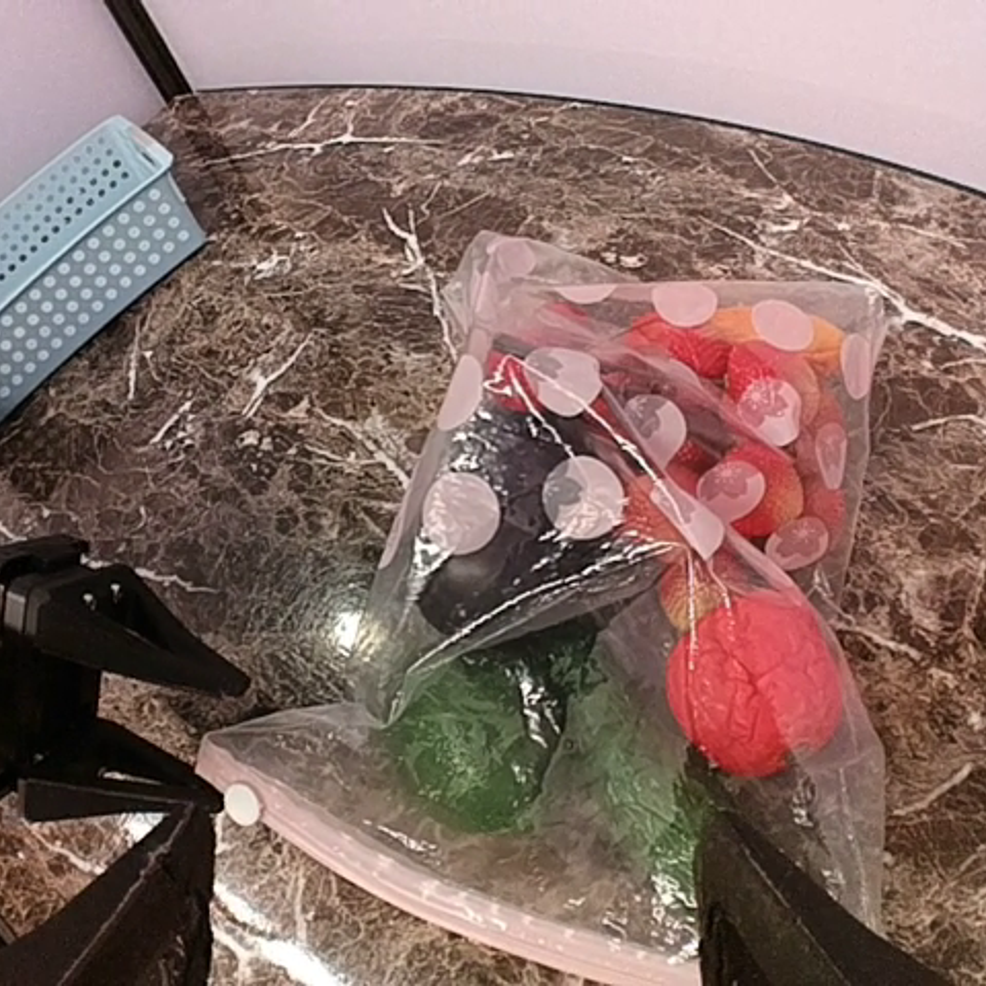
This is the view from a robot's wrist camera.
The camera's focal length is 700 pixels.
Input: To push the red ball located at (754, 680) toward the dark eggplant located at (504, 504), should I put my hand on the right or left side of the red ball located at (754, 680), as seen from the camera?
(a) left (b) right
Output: b
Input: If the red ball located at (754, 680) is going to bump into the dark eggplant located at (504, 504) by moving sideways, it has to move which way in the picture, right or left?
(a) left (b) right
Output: a
